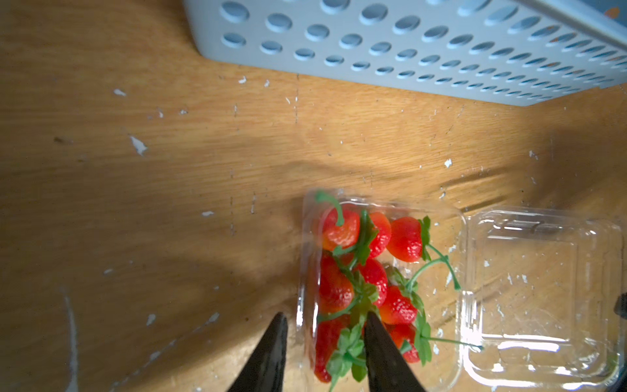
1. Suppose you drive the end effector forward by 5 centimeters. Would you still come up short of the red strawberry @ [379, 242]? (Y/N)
N.
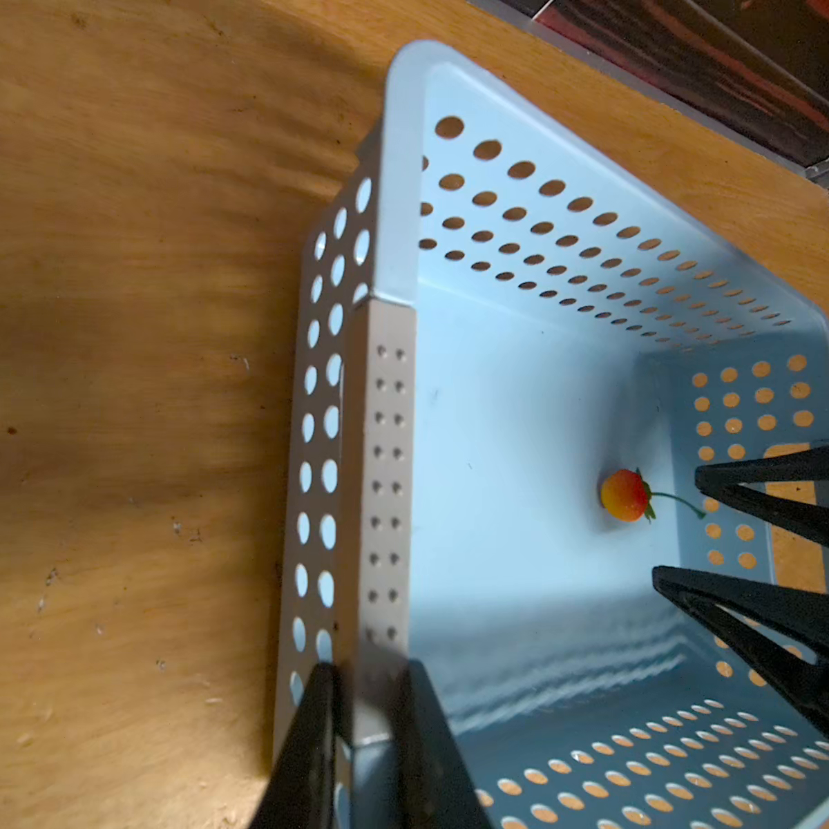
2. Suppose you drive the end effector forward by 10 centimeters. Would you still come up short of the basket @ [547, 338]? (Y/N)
Y.
